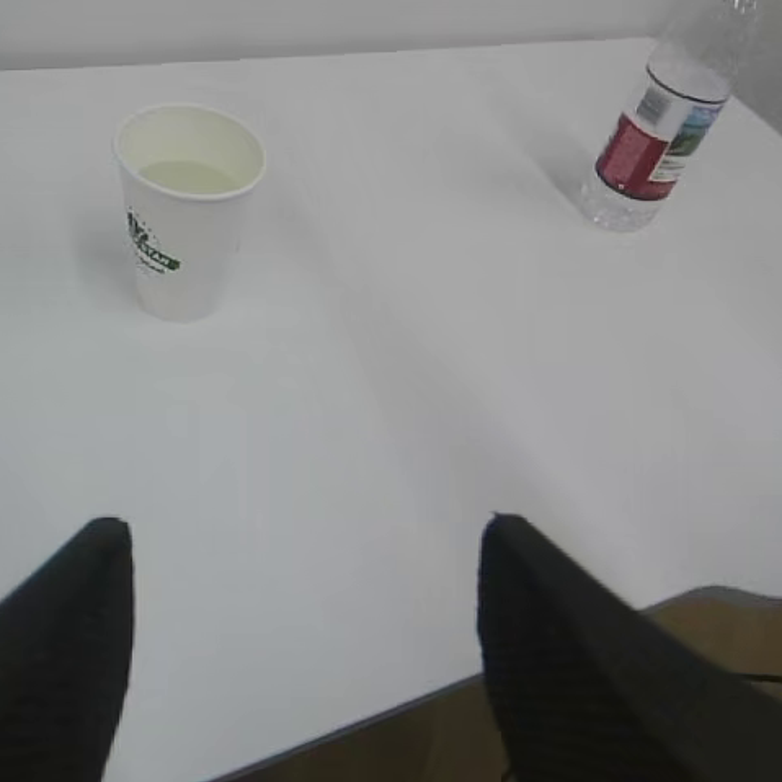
Question: How distant is the bottle near 668,118 from the paper cup near 191,164?
Answer: 14.0 inches

Question: What's the biggest dimension of the paper cup?
Answer: 5.0 inches

Question: Which one is more in the foreground, the paper cup or the bottle?
Answer: The paper cup

